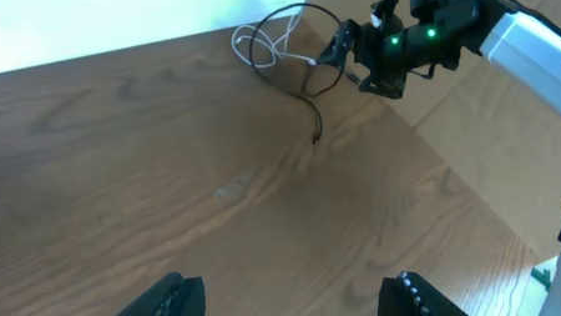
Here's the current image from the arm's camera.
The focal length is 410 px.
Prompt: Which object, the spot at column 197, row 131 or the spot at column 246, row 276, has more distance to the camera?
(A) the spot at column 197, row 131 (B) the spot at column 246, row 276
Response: (A)

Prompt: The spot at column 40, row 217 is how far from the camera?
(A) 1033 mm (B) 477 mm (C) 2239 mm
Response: (B)

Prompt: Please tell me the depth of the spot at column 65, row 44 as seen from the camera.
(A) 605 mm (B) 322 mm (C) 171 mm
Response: (A)

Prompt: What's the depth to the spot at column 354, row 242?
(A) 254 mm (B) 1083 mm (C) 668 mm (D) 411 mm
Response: (C)

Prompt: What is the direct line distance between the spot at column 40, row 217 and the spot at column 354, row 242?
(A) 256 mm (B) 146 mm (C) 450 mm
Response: (C)

